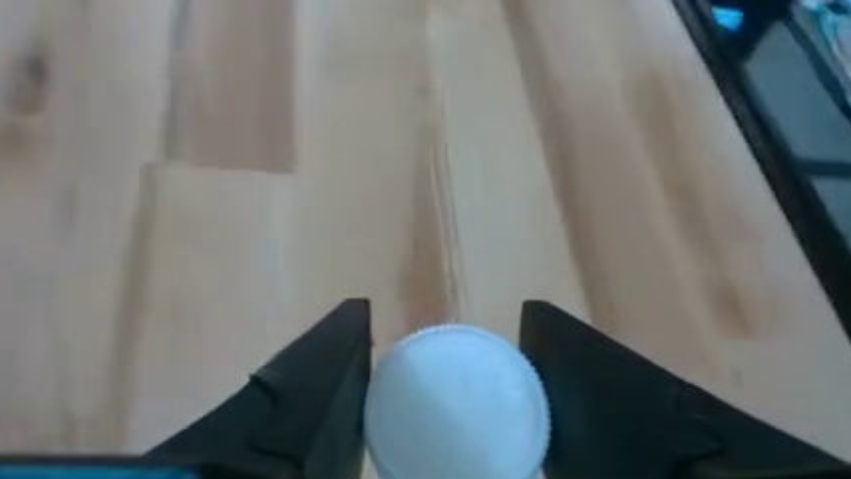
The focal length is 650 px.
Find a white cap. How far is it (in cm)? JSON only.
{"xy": [458, 402], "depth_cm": 8.7}
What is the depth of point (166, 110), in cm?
20.3
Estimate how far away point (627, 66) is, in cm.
27.5
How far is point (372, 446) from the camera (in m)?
0.085
